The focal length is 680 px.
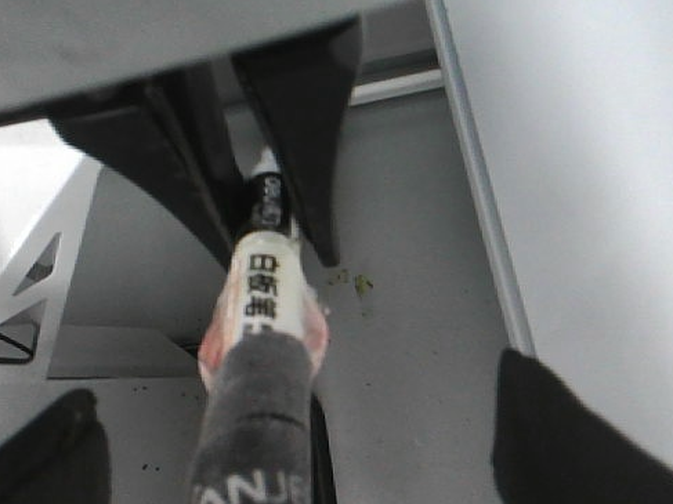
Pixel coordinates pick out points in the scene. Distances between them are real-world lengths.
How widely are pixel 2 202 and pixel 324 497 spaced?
74.4 centimetres

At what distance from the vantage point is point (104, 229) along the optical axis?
4.174 ft

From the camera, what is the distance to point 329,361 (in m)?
1.146

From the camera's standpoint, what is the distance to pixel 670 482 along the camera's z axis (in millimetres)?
82

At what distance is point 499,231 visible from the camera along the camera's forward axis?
0.450m

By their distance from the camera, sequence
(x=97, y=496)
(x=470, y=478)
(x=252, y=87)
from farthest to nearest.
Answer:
1. (x=470, y=478)
2. (x=252, y=87)
3. (x=97, y=496)

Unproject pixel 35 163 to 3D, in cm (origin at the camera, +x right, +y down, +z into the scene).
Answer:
(-18.8, -5.5, 41.5)

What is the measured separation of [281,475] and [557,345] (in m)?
0.331

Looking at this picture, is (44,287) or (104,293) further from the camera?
(104,293)

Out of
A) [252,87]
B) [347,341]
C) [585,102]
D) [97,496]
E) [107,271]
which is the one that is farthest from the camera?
[107,271]

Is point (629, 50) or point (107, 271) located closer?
point (629, 50)

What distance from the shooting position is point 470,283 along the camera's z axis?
116.1cm

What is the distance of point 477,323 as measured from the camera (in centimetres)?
113.7

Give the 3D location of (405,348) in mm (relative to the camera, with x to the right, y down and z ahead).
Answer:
(114, 160, 1138)

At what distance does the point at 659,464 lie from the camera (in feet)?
0.280

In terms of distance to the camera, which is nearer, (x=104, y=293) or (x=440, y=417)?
(x=440, y=417)

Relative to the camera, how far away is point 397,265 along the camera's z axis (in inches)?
46.79

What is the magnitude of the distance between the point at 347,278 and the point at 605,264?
2.725 ft

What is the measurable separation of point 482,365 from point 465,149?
696 millimetres

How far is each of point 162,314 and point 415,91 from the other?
2.015ft

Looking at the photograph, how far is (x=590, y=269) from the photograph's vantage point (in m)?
0.382

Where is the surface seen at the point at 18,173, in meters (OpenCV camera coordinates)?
(-0.201, -0.050, 0.420)

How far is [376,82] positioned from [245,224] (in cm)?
110.6
